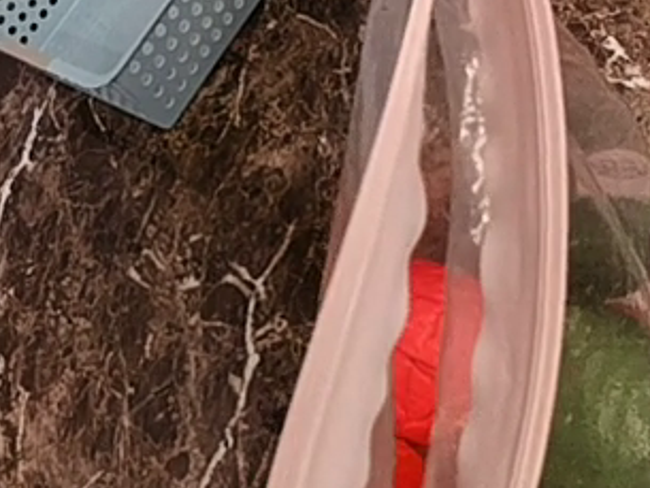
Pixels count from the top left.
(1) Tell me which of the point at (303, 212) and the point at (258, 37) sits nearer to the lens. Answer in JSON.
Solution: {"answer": "point at (303, 212)"}
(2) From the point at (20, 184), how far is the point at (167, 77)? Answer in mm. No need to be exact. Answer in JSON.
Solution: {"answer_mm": 167}
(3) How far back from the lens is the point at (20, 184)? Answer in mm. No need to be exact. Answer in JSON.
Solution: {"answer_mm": 545}
